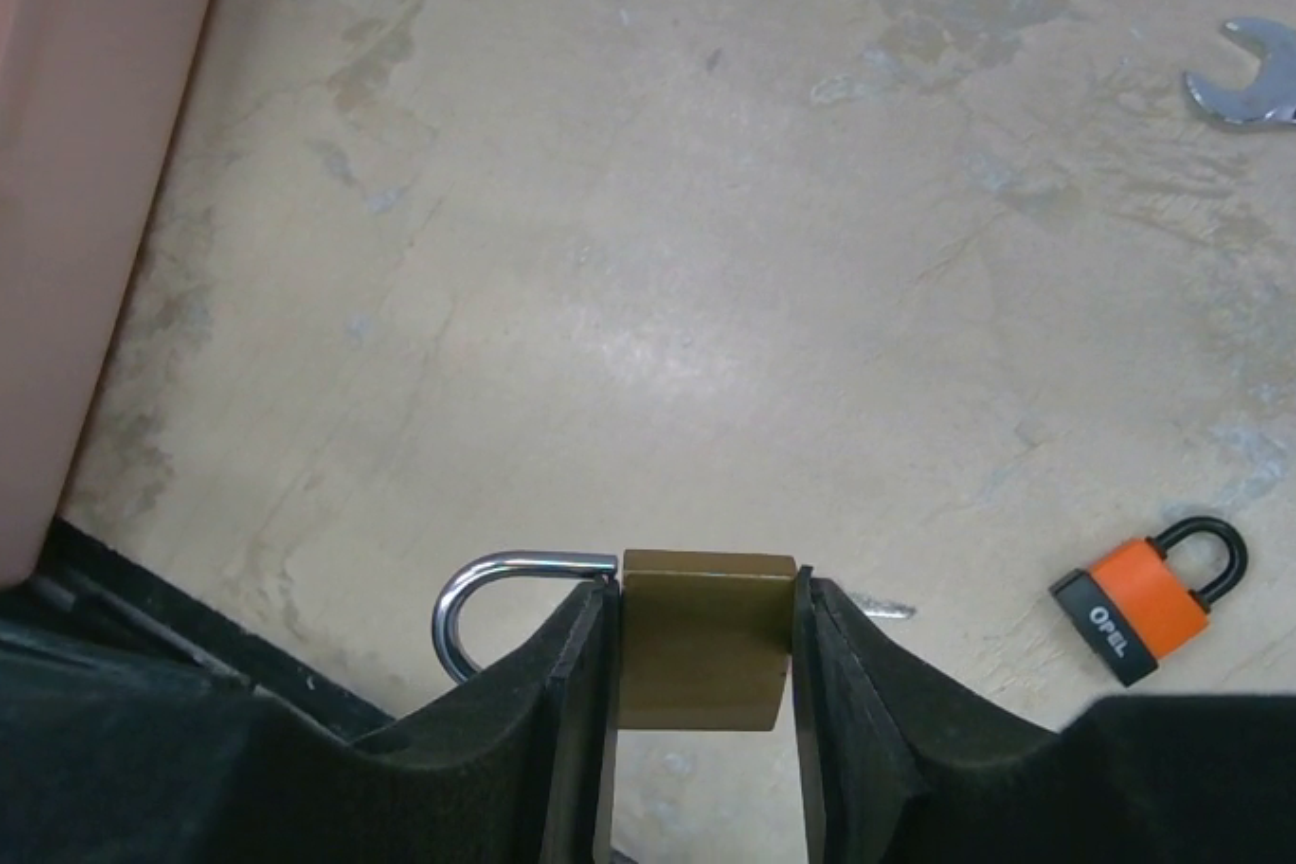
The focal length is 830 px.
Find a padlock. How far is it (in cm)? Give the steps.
Position in the image: (1134, 609)
Edges: (1085, 641), (1234, 529)
Apparent size = sqrt((1234 - 1085)^2 + (641 - 529)^2) = 186 px
True size: about 7.4 cm
Distance = focal length * true size / apparent size = 830 * 7.4 / 186 = 33.0 cm
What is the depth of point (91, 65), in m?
0.411
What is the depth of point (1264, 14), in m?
0.334
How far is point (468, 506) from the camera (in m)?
0.421
